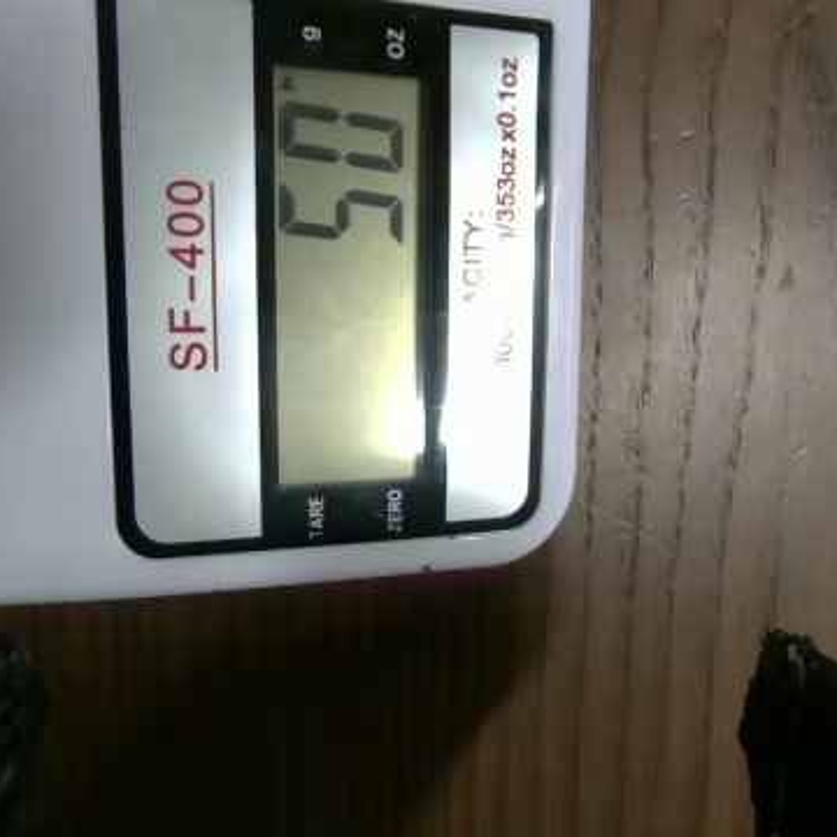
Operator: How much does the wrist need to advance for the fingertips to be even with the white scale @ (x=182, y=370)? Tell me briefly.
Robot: 14 mm more.
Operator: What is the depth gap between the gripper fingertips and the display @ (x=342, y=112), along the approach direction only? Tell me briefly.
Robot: Something like 30 mm.
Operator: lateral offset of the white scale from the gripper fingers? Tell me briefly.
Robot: 26 mm to the left, approximately.
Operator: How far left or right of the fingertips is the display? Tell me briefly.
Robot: 6 mm to the left or so.
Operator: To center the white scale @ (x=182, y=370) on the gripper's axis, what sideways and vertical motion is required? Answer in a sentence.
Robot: The gripper should go 26 mm to the left and 37 mm up.
